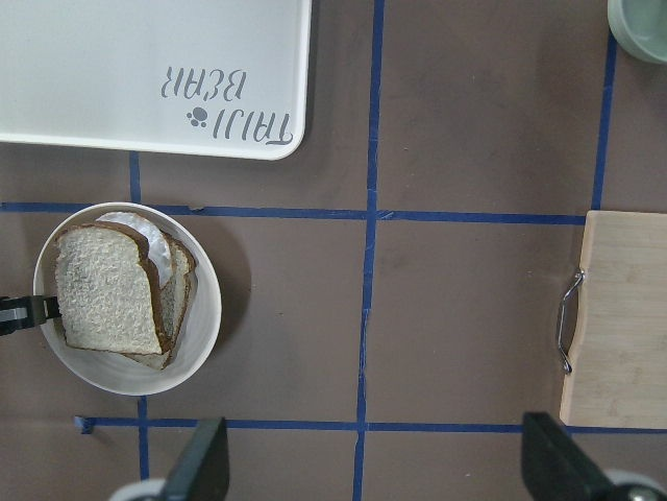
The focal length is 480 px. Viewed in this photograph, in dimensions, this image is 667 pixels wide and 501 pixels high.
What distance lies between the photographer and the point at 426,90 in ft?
1.59

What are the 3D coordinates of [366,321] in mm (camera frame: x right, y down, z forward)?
(33, 77, 523)

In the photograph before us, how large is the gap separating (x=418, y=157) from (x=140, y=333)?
0.33m

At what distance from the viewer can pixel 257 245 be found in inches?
20.01

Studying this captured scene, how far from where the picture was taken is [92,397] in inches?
21.08

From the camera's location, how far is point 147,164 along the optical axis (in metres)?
0.49

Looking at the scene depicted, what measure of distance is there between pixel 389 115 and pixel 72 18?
1.062ft

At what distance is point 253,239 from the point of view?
0.51 metres

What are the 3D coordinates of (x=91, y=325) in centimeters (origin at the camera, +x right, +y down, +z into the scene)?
(-24.3, 7.4, 48.2)

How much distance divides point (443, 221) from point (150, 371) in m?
0.35

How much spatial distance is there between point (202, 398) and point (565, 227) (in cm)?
43.2

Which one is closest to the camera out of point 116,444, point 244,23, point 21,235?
point 244,23

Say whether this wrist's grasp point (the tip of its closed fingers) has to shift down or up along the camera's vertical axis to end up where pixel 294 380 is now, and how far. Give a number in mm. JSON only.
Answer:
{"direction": "down", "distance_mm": 85}

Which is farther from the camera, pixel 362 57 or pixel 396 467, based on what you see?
pixel 396 467

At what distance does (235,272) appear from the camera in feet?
1.68

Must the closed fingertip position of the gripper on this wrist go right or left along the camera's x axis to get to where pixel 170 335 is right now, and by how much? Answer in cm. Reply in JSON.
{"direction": "left", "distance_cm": 17.7}

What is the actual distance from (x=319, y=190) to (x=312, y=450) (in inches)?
11.45

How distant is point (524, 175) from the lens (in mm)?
500

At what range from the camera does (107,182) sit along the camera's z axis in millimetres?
498

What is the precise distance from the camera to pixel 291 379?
20.96 inches

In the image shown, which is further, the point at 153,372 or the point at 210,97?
the point at 153,372

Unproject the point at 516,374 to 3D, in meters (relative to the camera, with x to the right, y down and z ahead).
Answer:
(0.199, 0.136, 0.535)

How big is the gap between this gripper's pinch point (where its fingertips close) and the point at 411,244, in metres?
0.36

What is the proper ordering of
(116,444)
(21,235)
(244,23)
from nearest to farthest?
(244,23)
(21,235)
(116,444)

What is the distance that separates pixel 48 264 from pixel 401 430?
41.7cm

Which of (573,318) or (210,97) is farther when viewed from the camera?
(573,318)

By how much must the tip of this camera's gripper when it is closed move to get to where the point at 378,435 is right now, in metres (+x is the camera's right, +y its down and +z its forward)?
(0.037, 0.150, 0.385)
